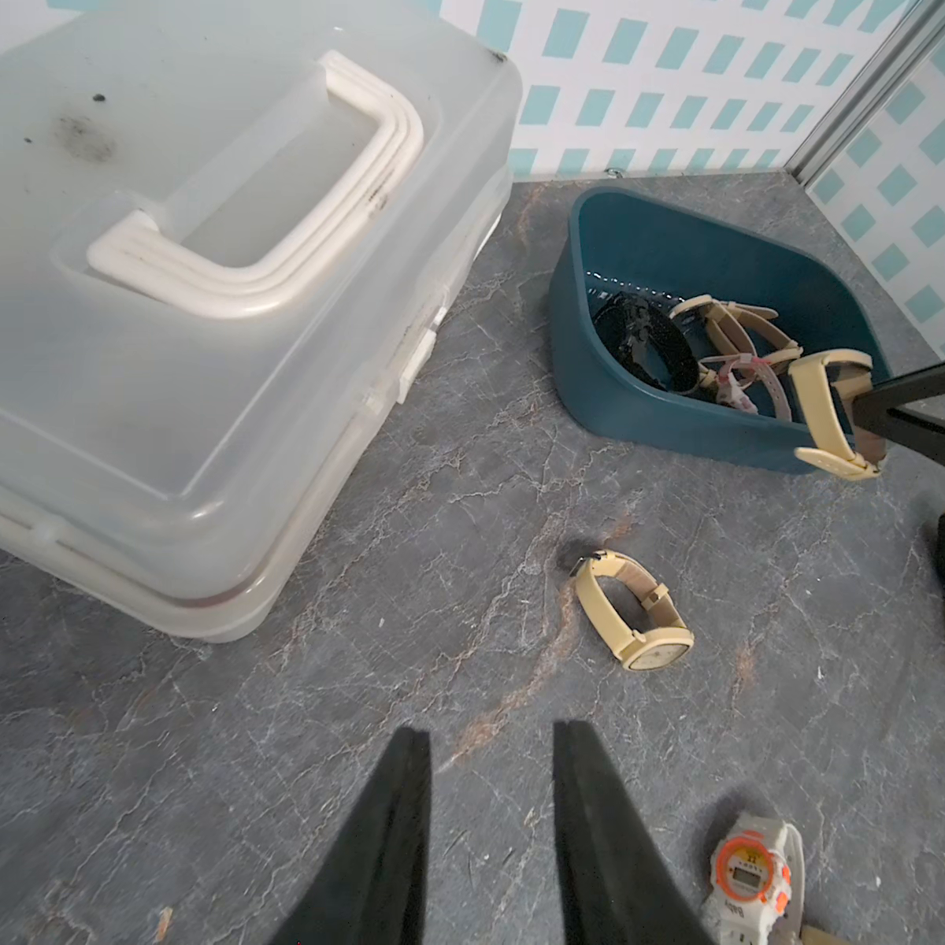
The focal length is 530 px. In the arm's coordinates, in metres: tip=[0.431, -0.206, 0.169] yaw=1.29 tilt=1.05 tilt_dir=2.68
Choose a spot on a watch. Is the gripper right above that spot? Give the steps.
Watch: at (822, 406)
Going straight down, the gripper lands at: (374, 784)
Gap right in the image ≈ 0.210 m
Gap up in the image ≈ 0.164 m
Image right, in the arm's axes = (cos(yaw), sin(yaw)) = (cos(1.29), sin(1.29)) = (0.277, 0.961)
Image up, in the arm's axes = (-sin(yaw), cos(yaw)) = (-0.961, 0.277)
Move = gap right × image right + gap up × image up = 0.210 × (0.277, 0.961) + 0.164 × (-0.961, 0.277) = (-0.099, 0.247) m
Target = tip + move = (0.431, -0.206) + (-0.099, 0.247) = (0.332, 0.041) m
Distance to move = √((-0.099)² + 0.247²) = 0.266 m
Lined up (within 0.02 m)? 0.266 ≥ 0.02, so no
